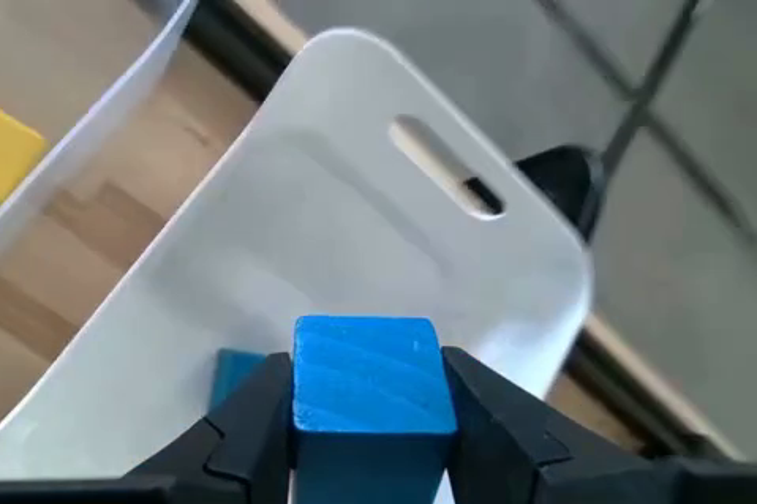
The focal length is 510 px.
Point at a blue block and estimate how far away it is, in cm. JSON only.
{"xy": [373, 372], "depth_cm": 9.2}
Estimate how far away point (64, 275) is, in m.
0.200
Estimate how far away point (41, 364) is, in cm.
19.5
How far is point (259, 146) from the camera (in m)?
0.223
